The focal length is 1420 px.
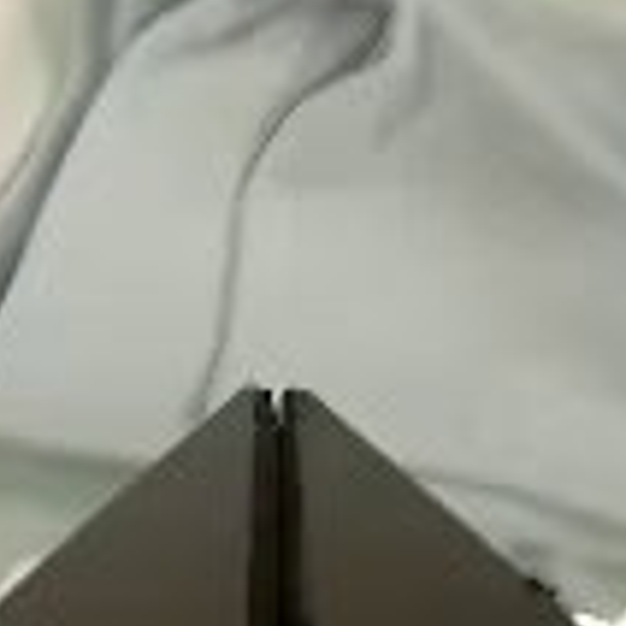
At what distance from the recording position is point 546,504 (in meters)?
0.468

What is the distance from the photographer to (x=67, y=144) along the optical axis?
37.8cm

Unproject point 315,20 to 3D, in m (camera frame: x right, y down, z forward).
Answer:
(0.001, -0.085, 0.407)

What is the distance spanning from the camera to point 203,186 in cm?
39.8

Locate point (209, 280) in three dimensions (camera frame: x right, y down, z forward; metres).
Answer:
(-0.029, -0.009, 0.403)

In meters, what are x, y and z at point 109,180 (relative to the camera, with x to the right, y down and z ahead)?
(-0.055, -0.036, 0.385)

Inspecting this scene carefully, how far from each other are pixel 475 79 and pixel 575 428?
0.121 metres

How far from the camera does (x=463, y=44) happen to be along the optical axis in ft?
1.417

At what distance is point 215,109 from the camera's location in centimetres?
39.6

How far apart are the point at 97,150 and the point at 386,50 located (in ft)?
0.312

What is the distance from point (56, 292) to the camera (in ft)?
1.255

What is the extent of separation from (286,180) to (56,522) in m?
0.116

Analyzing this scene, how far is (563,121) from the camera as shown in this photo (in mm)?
453

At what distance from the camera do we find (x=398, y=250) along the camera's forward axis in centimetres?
43.1

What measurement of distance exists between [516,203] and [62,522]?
0.564 ft

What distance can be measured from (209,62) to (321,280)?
7.3 centimetres

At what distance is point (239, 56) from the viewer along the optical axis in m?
0.398

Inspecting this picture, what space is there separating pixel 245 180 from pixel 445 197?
6.9 cm
